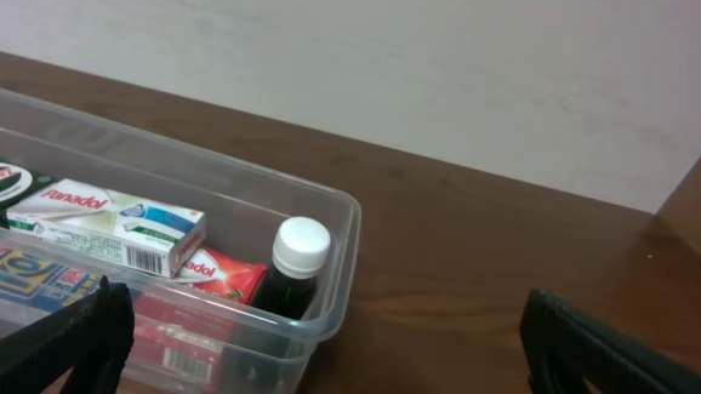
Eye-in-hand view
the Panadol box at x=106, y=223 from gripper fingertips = 0.221 m
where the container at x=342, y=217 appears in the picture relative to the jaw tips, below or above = above
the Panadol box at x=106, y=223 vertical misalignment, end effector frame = down: 0.067 m
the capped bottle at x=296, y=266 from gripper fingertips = 0.126 m
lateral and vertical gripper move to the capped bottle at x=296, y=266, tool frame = left: 0.017 m and down: 0.066 m
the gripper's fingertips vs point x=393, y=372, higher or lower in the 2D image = higher
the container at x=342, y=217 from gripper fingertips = 0.190 m
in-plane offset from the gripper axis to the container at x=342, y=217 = right: 0.011 m and down: 0.075 m
